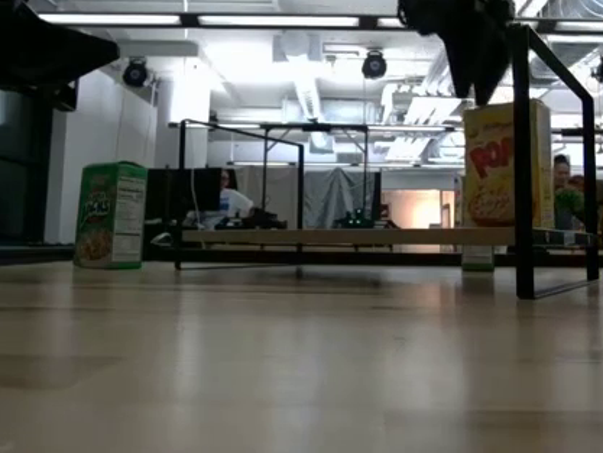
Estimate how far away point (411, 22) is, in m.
0.514
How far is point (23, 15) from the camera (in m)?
0.369
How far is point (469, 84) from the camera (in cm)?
45.9
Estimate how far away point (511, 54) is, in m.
0.494
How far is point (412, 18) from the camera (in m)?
0.505
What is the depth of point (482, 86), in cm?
49.9
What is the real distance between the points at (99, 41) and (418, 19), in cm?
31.4
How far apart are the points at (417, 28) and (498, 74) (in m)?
0.107
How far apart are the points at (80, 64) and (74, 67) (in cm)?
1.1
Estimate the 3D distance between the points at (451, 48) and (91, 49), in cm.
32.1
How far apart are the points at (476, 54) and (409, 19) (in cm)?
9.9
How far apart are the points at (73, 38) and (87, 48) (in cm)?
1.3
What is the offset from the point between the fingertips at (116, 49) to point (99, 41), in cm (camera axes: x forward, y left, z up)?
-0.7, 1.1, 0.5
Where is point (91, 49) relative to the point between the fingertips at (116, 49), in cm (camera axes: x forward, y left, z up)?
-1.0, 1.5, -0.3
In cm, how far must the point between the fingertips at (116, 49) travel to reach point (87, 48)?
2.1
